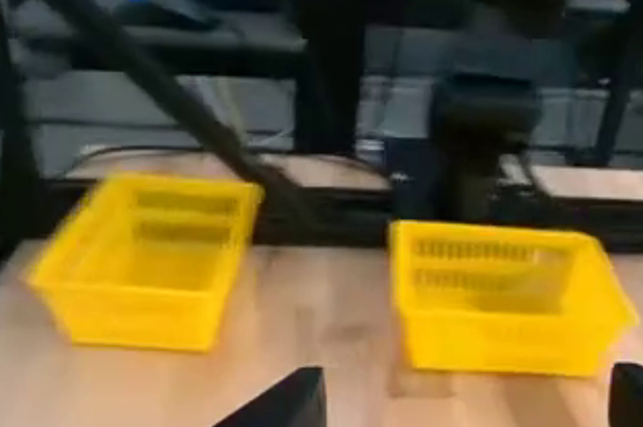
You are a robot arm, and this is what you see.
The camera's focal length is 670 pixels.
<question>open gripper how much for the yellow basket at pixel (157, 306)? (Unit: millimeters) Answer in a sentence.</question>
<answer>The real-world width of the yellow basket at pixel (157, 306) is close to 119mm.</answer>
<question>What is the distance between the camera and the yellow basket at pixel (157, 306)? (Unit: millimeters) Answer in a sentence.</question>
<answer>The photo places the yellow basket at pixel (157, 306) at a depth of 413mm.</answer>
